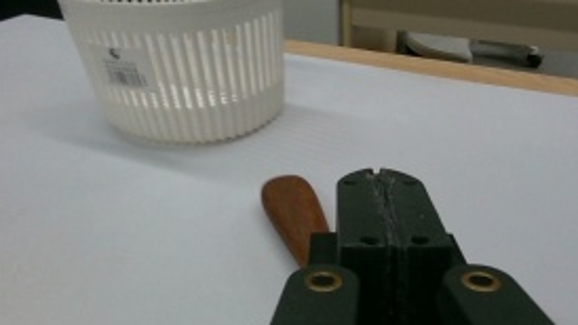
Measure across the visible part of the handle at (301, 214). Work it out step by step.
True size ~ 2.6 cm
Opposite edges: (277, 228), (319, 204)
Size in pixels = sqrt((319 - 277)**2 + (228 - 204)**2) = 48 px
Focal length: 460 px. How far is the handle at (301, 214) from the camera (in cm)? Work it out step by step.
Distance = focal length * true size / size in pixels = 460 * 2.6 / 48 = 24.9 cm
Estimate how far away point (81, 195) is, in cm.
28.2
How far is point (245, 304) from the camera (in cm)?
21.1
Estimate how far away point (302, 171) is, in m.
0.301
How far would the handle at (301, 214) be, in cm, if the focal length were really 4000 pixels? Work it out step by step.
Distance = focal length * true size / size in pixels = 4000 * 2.6 / 48 = 216.7 cm
